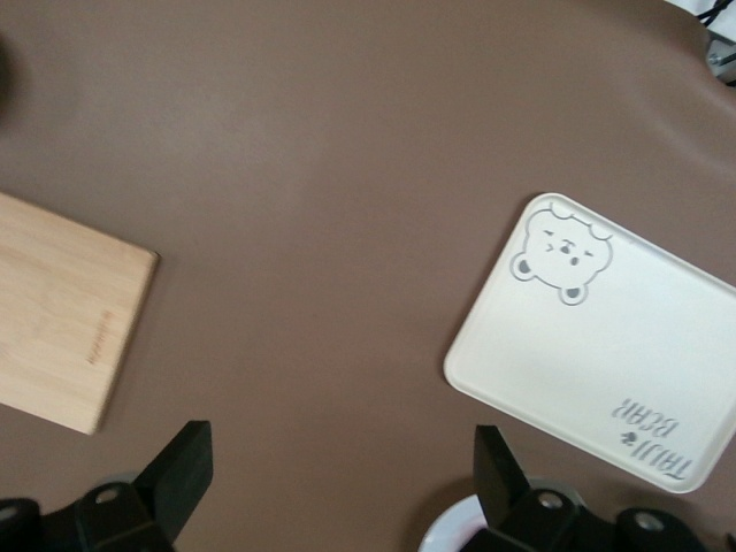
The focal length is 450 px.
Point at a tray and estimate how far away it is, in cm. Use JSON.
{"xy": [596, 338], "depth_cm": 56.1}
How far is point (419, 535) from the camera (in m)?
0.585
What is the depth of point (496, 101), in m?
0.527
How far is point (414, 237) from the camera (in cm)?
54.2
